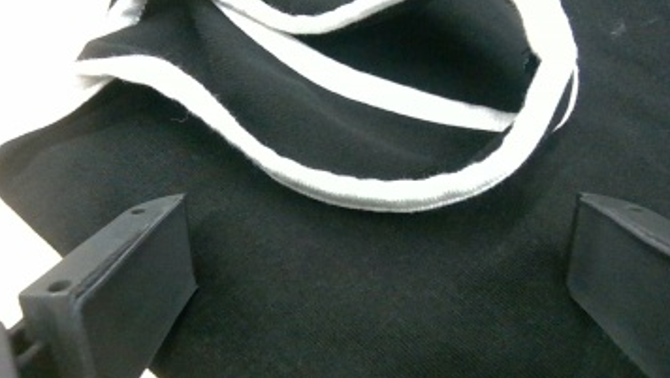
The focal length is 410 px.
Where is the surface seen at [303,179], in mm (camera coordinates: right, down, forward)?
(-7, -2, 99)

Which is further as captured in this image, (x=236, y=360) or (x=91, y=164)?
(x=91, y=164)

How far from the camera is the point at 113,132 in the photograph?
0.387 feet

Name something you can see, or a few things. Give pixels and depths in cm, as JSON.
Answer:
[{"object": "white-edged armhole", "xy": [398, 189], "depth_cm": 9.6}]

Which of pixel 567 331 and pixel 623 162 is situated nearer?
pixel 567 331

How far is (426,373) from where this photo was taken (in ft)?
0.27

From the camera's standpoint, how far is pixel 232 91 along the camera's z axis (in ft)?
0.40

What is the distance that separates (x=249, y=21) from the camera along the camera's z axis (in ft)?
0.47

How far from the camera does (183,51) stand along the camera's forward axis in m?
0.13

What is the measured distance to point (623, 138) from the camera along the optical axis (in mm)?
113

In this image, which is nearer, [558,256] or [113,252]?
[113,252]

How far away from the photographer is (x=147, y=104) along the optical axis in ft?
0.41

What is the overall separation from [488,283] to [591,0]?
14.0 centimetres

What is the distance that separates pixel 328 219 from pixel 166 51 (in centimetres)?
8.1

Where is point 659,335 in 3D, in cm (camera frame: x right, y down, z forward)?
(5.2, 2.4, 6.4)

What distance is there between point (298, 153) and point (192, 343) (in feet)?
0.16

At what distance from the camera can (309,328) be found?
8.6 cm

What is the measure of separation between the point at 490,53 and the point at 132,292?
111 millimetres
